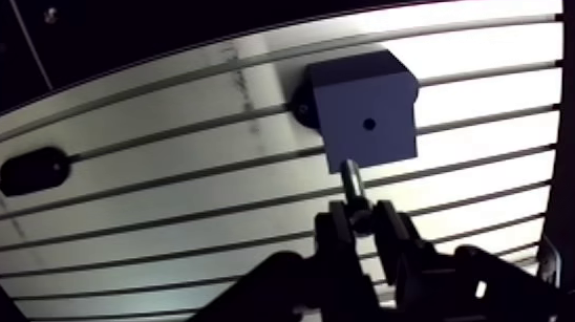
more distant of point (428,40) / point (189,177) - Point (189,177).
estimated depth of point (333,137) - 30.8 cm.
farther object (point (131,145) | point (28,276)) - Point (28,276).
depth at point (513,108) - 37.0 cm.
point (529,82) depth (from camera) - 35.5 cm.
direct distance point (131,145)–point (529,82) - 41.4 cm.
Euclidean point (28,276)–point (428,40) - 59.4 cm.
